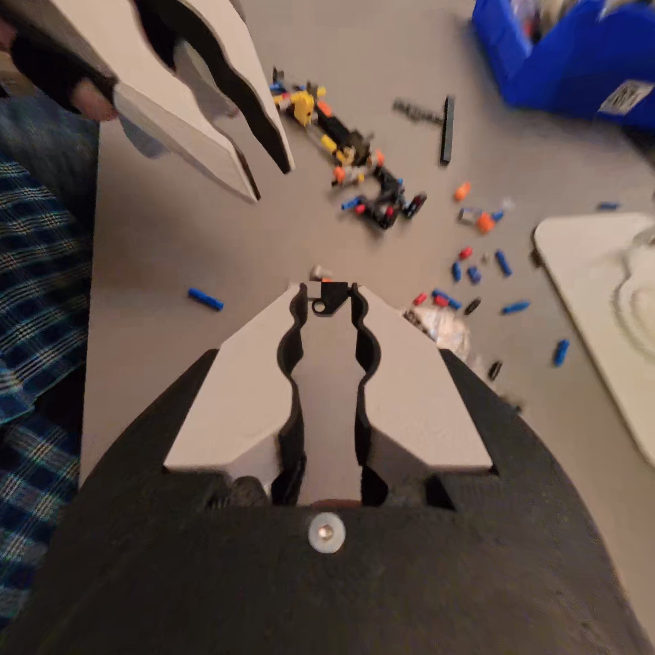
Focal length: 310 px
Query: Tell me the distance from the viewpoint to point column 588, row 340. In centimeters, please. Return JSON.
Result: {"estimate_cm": 24.9}
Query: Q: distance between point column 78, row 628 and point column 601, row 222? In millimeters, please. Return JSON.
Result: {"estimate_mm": 428}
